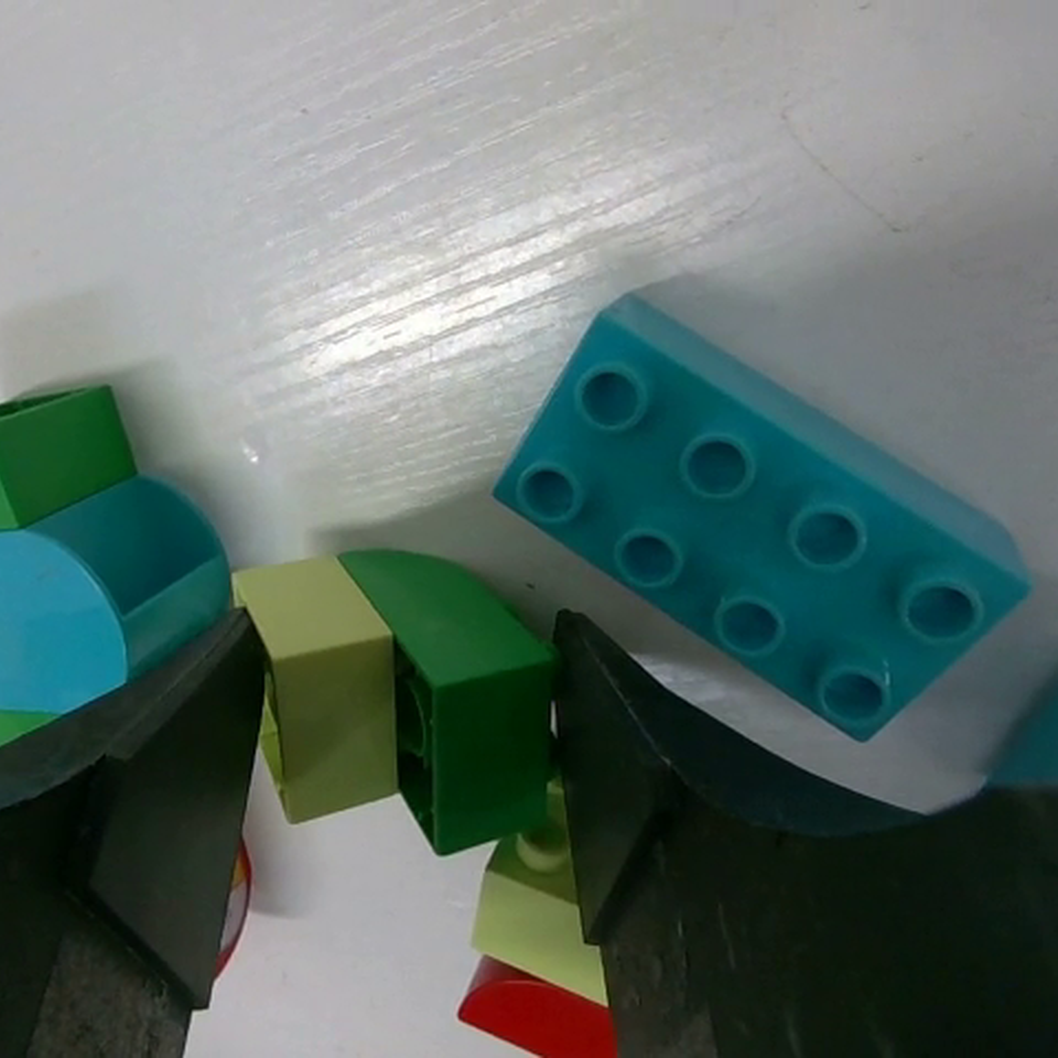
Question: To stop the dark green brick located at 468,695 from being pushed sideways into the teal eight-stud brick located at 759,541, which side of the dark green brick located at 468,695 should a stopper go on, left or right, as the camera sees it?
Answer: right

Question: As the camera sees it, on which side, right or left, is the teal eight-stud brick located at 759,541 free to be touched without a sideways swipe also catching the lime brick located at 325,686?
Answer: right

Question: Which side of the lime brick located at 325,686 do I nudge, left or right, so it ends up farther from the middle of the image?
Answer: right

